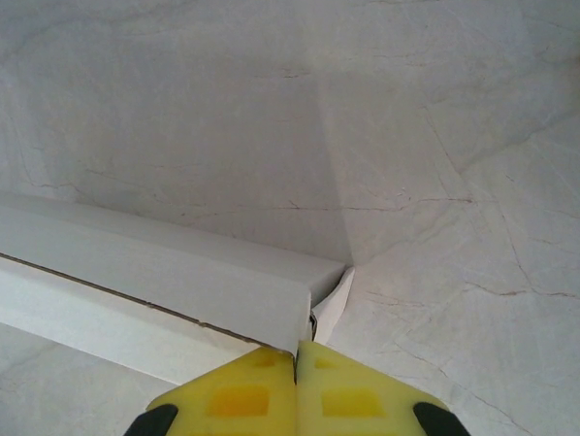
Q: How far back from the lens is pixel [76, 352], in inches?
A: about 10.6 in
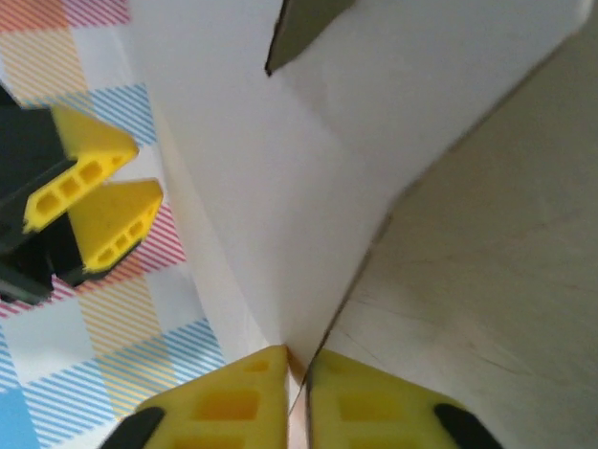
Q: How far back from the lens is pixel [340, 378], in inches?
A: about 2.9 in
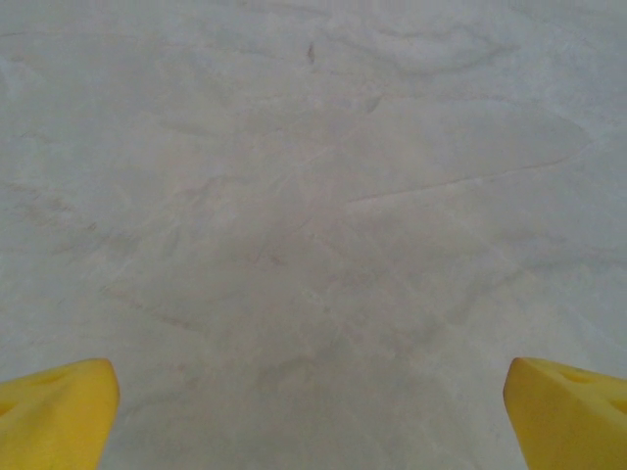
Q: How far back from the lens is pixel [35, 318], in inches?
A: about 5.6 in
